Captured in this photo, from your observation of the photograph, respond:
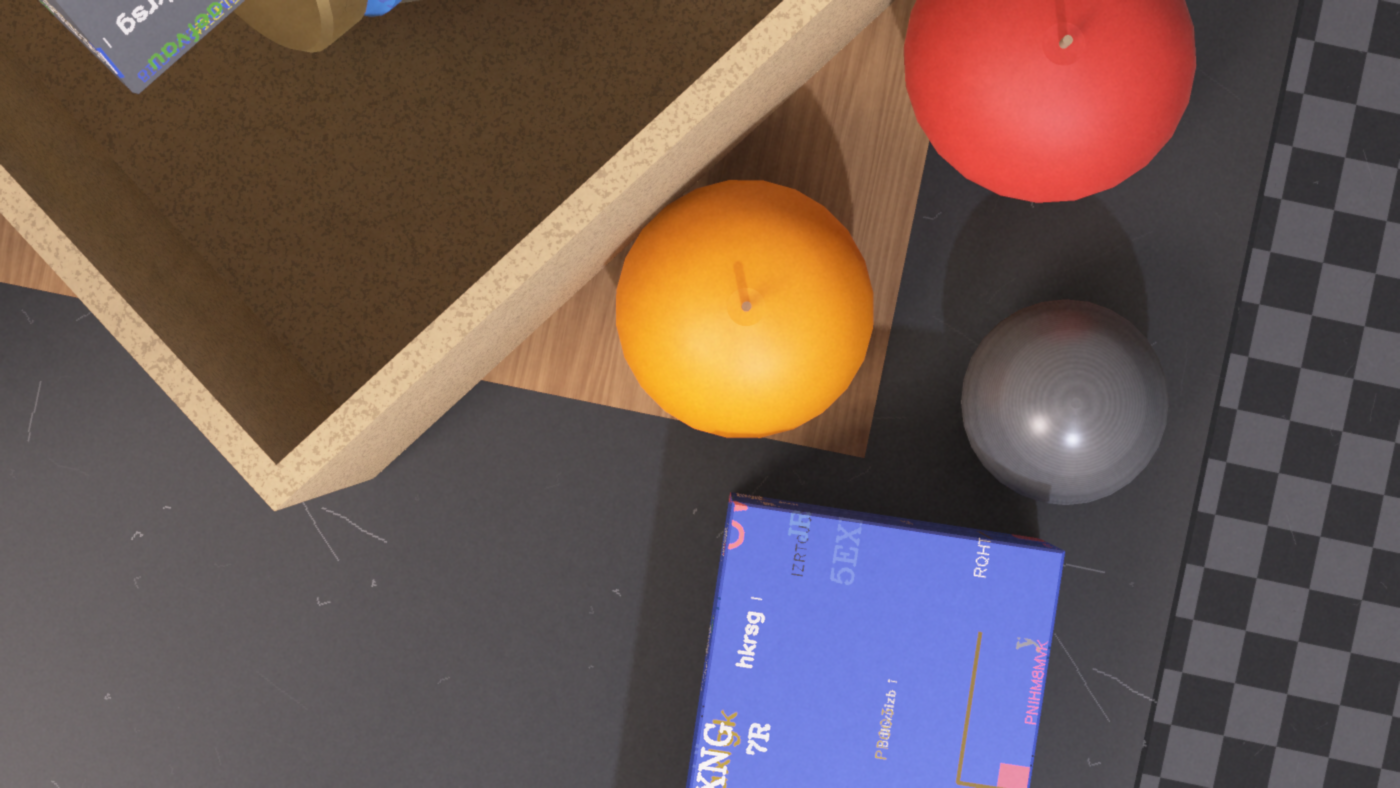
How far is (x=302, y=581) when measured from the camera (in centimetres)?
94.6

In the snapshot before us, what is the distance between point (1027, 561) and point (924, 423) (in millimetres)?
78

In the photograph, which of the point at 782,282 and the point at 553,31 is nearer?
the point at 782,282

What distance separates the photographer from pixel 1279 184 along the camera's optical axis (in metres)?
1.60

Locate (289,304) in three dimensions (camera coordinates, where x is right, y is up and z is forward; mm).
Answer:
(-116, 25, 941)

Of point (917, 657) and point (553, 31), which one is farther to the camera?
point (553, 31)

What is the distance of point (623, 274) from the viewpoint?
904 mm

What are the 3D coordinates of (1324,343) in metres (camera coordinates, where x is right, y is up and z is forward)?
(0.300, 0.024, 1.599)

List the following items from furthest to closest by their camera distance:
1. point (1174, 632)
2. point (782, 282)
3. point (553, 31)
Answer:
1. point (1174, 632)
2. point (553, 31)
3. point (782, 282)

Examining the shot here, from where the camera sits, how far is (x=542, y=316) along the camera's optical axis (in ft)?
2.99

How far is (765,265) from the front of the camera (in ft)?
2.89

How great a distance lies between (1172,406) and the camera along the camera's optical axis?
37.23 inches

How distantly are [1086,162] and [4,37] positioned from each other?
30.7 centimetres

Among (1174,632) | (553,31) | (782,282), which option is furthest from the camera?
(1174,632)

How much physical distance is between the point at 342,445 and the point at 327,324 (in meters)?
0.22

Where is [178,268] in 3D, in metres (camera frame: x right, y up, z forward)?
(-0.136, 0.033, 0.864)

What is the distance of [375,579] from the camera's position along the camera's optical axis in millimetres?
946

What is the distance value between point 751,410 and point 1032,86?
4.48 inches

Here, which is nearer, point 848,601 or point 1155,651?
point 848,601

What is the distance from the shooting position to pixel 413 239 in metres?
0.94

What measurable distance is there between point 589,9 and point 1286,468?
744 millimetres

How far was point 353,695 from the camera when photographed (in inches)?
37.25

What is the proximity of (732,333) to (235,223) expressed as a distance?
15.6 centimetres
